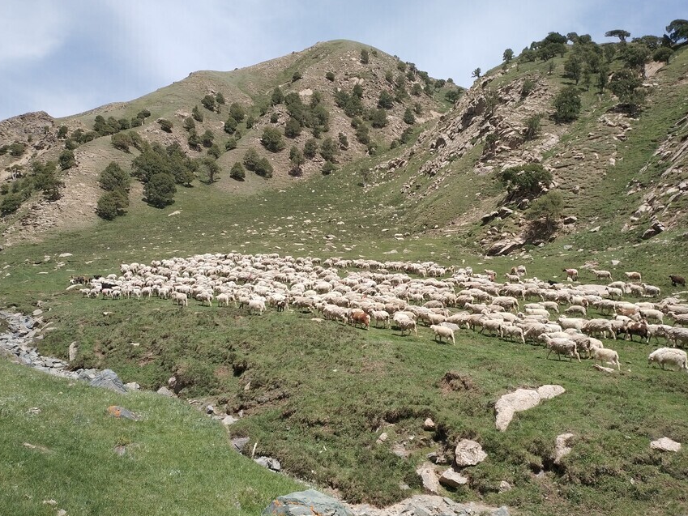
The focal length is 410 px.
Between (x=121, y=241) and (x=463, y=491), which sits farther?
(x=121, y=241)

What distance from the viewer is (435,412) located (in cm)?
1507

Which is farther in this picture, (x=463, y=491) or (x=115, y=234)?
(x=115, y=234)

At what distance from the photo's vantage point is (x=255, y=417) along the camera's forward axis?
17695 mm

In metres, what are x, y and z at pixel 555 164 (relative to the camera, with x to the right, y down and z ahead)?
(31.14, -13.63, 59.08)

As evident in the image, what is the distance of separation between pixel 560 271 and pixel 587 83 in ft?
193

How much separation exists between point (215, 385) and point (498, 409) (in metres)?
14.0

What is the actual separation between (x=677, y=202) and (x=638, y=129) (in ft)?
89.4

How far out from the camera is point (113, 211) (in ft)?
255

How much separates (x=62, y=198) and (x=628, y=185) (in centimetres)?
8960

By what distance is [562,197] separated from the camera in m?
52.7

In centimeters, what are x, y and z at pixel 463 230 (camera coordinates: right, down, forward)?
(1708, -387, 5774)

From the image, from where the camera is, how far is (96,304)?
116ft

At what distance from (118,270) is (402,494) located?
147 feet

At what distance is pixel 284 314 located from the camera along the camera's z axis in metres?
28.1

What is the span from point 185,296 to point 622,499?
30997 mm

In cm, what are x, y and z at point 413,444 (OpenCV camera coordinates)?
(255, 679, 1448)

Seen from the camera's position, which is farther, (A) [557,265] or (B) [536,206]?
(B) [536,206]

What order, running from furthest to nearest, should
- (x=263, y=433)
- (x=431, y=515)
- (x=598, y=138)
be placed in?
(x=598, y=138)
(x=263, y=433)
(x=431, y=515)

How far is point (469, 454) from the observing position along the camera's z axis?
13115mm

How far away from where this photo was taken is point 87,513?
28.0ft

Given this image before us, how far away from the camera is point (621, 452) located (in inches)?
463

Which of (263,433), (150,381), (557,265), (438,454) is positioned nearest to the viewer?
(438,454)
